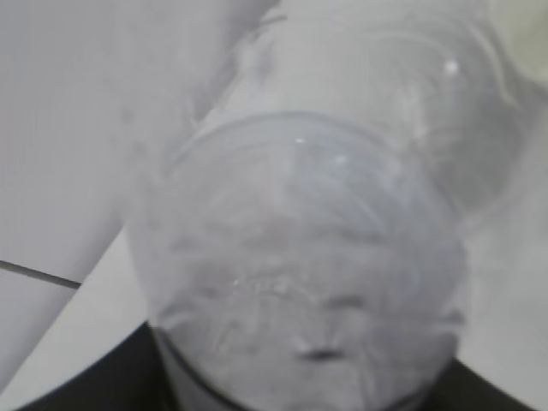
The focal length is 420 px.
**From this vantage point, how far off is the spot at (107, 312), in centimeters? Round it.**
37 cm from the camera.

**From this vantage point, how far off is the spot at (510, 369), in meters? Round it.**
About 0.21 m.

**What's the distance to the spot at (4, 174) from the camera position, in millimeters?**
I'd say 322 mm.

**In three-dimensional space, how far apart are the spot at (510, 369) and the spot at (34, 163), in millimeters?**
My estimate is 348 mm.

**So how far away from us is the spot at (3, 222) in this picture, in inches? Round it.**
It's 13 in away.

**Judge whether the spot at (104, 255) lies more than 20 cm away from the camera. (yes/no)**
yes

